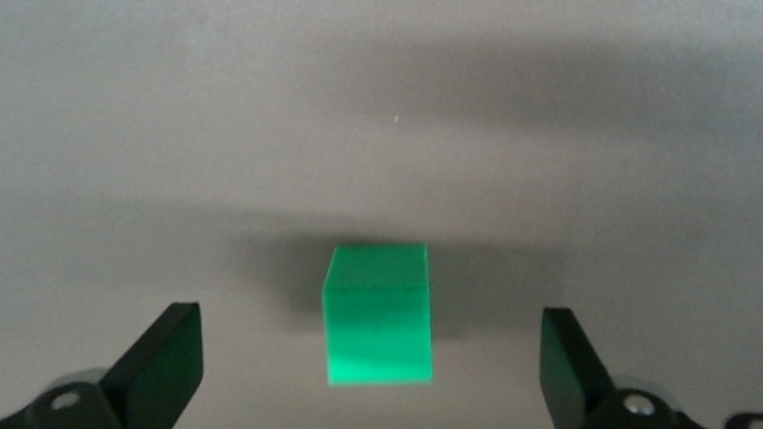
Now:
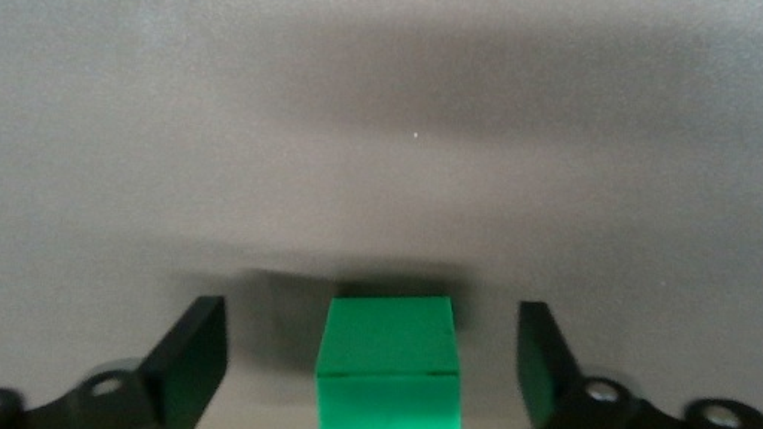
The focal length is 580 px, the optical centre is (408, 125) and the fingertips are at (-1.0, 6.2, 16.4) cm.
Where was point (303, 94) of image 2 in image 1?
[313, 90]
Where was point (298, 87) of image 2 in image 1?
[309, 84]
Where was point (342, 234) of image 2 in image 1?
[342, 199]
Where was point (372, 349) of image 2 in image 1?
[365, 278]
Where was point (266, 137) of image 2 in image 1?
[283, 123]
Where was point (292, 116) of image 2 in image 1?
[304, 108]
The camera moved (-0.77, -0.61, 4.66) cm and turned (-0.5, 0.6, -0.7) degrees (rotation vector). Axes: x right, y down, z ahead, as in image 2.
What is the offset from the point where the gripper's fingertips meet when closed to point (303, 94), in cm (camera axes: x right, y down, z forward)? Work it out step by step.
Same point in image 1: (313, 90)
Lens distortion: small, but the shift is too small to rely on once the turn is undone
Depth by eye ≈ 14.7 cm
Right of the camera = (x − centre x) × depth ÷ focal length = (303 − 408) × 14.7 ÷ 580 = -2.7 cm
Down from the camera = (y − centre y) × depth ÷ focal length = (94 − 125) × 14.7 ÷ 580 = -0.8 cm
From the fingertips = (right, down, depth) − fingertips = (-2.7, -0.8, 14.7) − (-1.0, 6.2, 16.4) = (-1.7, -7.0, -1.7) cm
Between the fingers? no
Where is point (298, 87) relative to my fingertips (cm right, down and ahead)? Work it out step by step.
Same point in image 1: (309, 84)
Lens distortion: small
With the camera's turn undone = (309, 84) rotated by (0.5, -0.6, 0.7) degrees = (303, 78)
Shift in y = 78 − 87 = -9 px, too small to triangulate
Depth by eye ≈ 14.7 cm
Right of the camera = (x − centre x) × depth ÷ focal length = (298 − 408) × 14.7 ÷ 580 = -2.8 cm
Down from the camera = (y − centre y) × depth ÷ focal length = (87 − 125) × 14.7 ÷ 580 = -1.0 cm
From the fingertips = (right, down, depth) − fingertips = (-2.8, -1.0, 14.7) − (-1.0, 6.2, 16.4) = (-1.8, -7.2, -1.7) cm
Between the fingers? no
